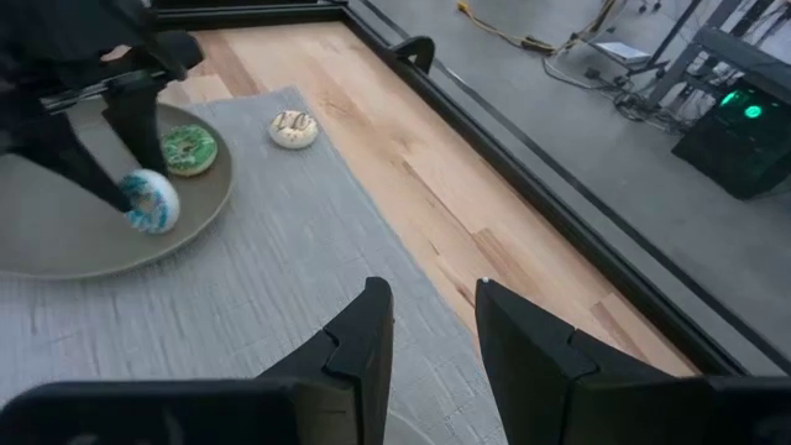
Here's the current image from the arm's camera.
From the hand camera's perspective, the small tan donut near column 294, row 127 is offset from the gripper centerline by 0.4 cm up.
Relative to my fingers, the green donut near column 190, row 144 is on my left.
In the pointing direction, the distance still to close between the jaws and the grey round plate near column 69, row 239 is 17.4 cm.
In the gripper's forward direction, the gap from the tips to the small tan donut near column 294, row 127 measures 32.3 cm.
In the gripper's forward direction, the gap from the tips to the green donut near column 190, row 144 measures 26.1 cm.
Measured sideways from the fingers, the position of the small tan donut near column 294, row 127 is 11.6 cm left.
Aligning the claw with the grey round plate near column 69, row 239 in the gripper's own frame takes 25.2 cm left and 5.7 cm down.
